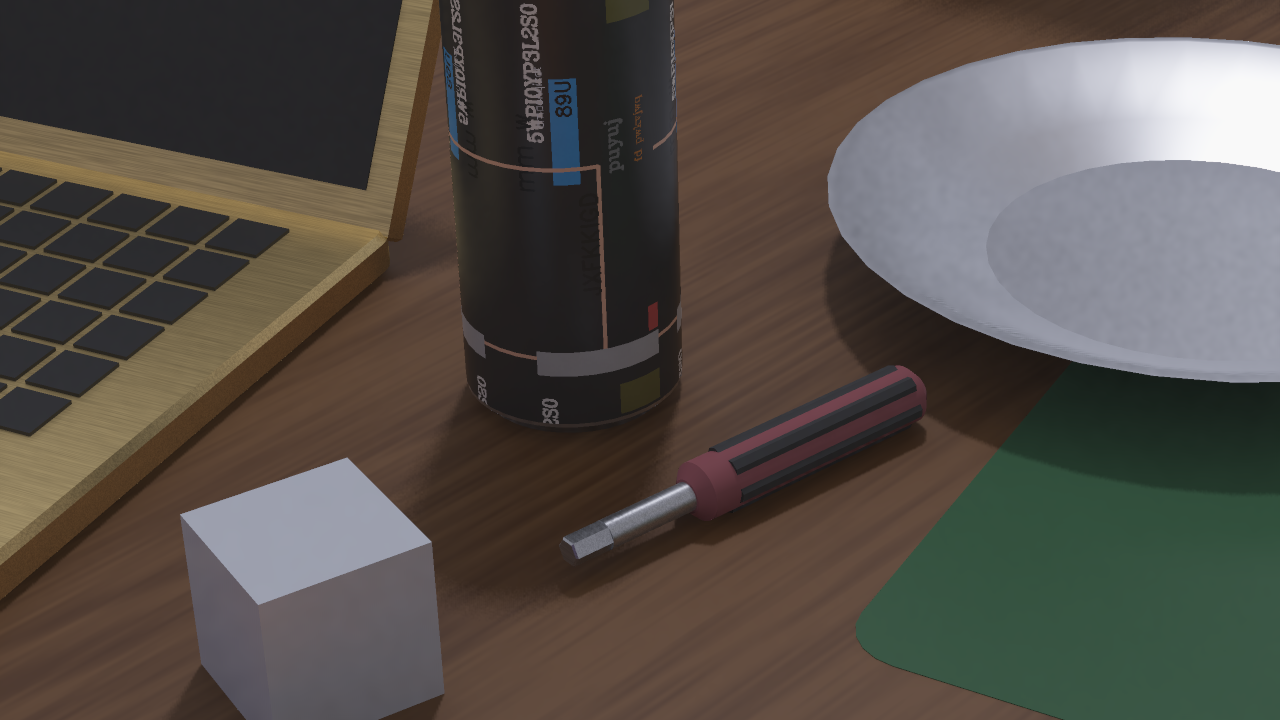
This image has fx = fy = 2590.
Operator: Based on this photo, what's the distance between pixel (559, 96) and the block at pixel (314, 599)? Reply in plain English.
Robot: The Euclidean distance from pixel (559, 96) to the block at pixel (314, 599) measures 5.2 in.
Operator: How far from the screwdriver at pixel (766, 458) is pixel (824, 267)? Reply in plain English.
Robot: The direct distance between pixel (824, 267) and the screwdriver at pixel (766, 458) works out to 4.5 in.
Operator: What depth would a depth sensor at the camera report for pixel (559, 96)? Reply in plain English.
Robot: Seen from the camera, pixel (559, 96) lies at a depth of 22.4 in.
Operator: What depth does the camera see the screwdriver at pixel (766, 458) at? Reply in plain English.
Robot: The screwdriver at pixel (766, 458) has a depth from the camera of 22.9 in.
